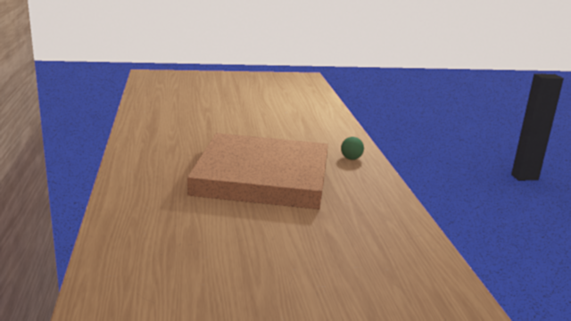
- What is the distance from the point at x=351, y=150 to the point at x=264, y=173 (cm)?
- 20.2cm.
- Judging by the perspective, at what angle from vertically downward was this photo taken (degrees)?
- 67°.
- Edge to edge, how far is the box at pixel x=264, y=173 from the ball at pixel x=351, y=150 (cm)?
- 2.5cm.
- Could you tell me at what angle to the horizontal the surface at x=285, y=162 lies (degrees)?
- 0°.
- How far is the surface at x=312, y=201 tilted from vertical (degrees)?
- 0°.
